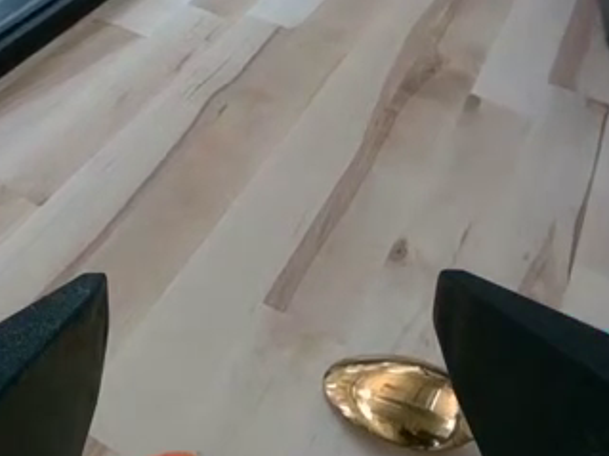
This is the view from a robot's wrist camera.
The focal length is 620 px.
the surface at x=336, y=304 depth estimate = 0.32m
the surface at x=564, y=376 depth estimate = 0.08m
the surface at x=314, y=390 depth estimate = 0.29m
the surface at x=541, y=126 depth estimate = 0.43m
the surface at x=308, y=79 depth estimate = 0.43m
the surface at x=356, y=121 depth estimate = 0.41m
